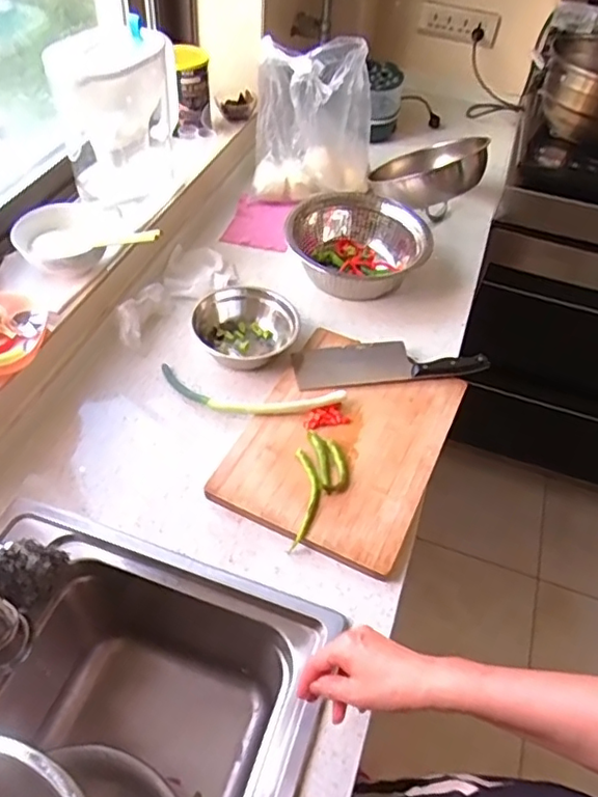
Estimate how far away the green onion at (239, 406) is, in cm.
88.6
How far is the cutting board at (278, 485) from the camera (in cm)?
86.2
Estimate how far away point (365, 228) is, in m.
1.044
